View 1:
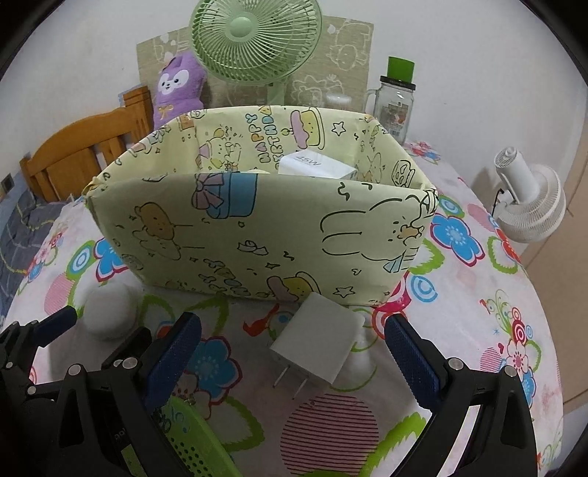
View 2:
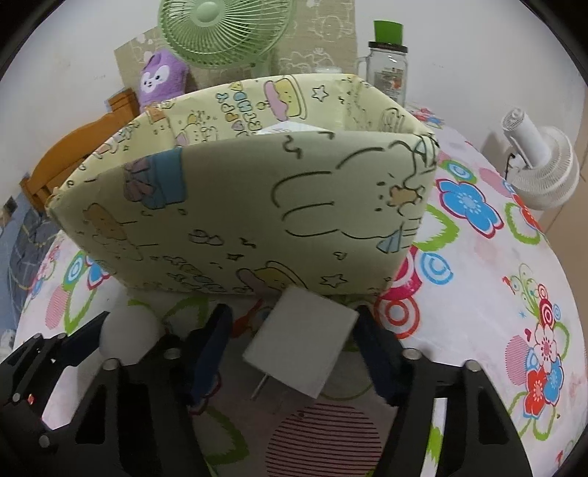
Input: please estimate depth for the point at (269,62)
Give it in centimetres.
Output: 29.7
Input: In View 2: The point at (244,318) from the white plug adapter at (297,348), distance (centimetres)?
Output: 4.7
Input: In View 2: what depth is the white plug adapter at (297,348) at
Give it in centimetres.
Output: 9.2
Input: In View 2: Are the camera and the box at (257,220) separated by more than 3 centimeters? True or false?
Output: True
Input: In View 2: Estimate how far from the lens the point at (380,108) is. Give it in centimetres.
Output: 8.9
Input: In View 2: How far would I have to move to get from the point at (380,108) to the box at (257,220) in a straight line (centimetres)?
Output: 8.2
